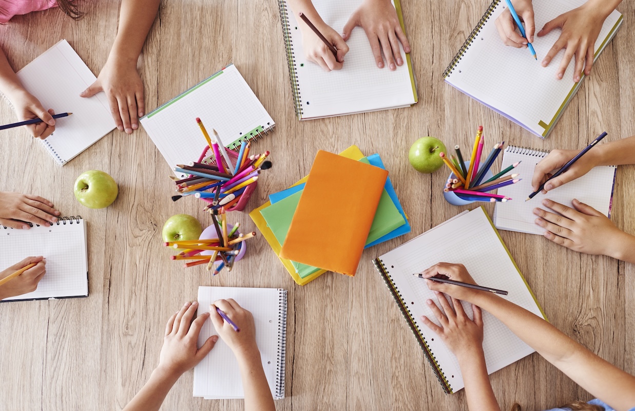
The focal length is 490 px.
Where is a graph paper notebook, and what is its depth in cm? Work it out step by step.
Location: (482, 272)
Endpoints: (434, 227), (490, 373)
Size in pixels = sqrt((490 - 434)^2 + (373 - 227)^2) = 156 px
Physical size ≈ 29.8 cm
Distance = focal length * physical size / size in pixels = 490 * 29.8 / 156 = 93.6 cm
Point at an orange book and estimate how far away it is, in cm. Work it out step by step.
Location: (334, 213)
Endpoints: (313, 265), (356, 161)
Size in pixels = sqrt((356 - 313)^2 + (265 - 161)^2) = 113 px
Physical size ≈ 19.8 cm
Distance = focal length * physical size / size in pixels = 490 * 19.8 / 113 = 85.9 cm
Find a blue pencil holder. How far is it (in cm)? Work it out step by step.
Location: (456, 198)
Endpoints: (447, 201), (490, 169)
Size in pixels = sqrt((490 - 447)^2 + (201 - 169)^2) = 54 px
Physical size ≈ 9.9 cm
Distance = focal length * physical size / size in pixels = 490 * 9.9 / 54 = 89.8 cm
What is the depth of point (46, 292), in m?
0.943
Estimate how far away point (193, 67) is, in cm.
99.6
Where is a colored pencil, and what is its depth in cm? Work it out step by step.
Location: (465, 284)
Endpoints: (419, 276), (508, 293)
Size in pixels = sqrt((508 - 419)^2 + (293 - 276)^2) = 91 px
Physical size ≈ 15.8 cm
Distance = focal length * physical size / size in pixels = 490 * 15.8 / 91 = 85.1 cm
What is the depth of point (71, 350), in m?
0.939
